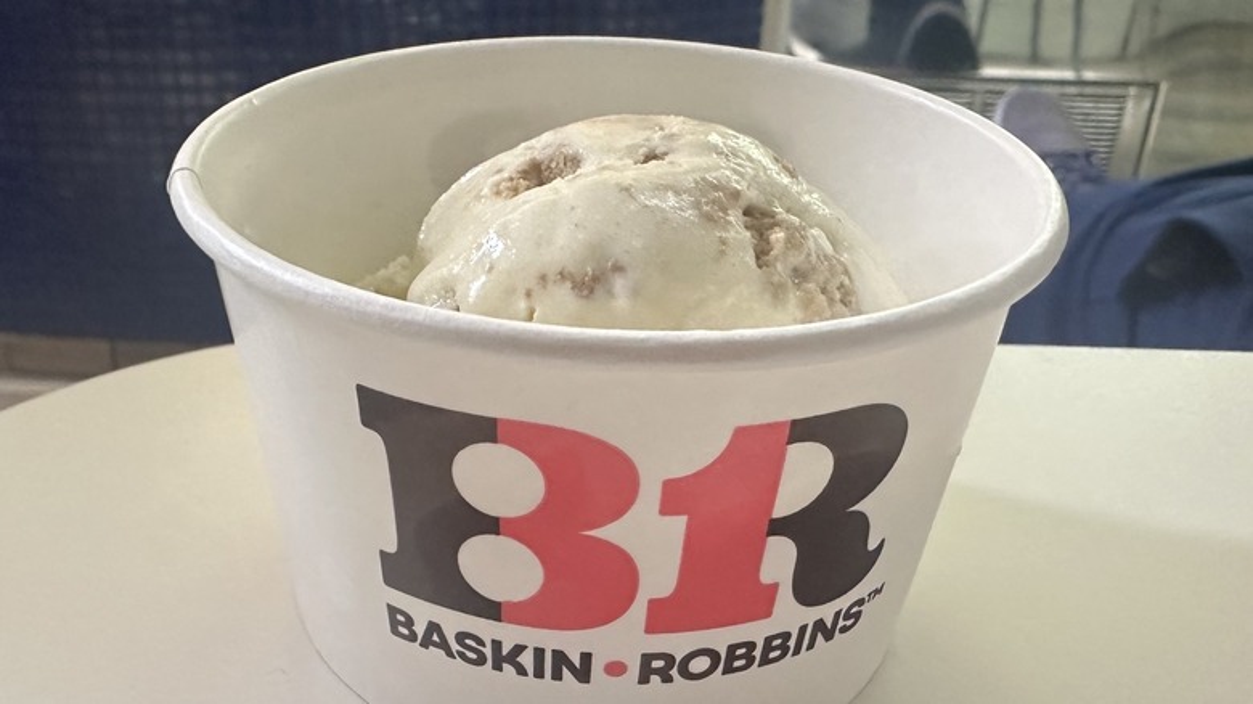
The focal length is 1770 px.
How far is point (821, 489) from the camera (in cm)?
20.0
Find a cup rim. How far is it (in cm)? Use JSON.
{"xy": [617, 339], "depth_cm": 17.8}
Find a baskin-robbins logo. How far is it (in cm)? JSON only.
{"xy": [608, 564], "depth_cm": 19.8}
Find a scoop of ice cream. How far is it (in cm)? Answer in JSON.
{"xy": [641, 232], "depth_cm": 21.2}
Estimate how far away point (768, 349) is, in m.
0.180
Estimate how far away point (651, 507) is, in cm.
19.3
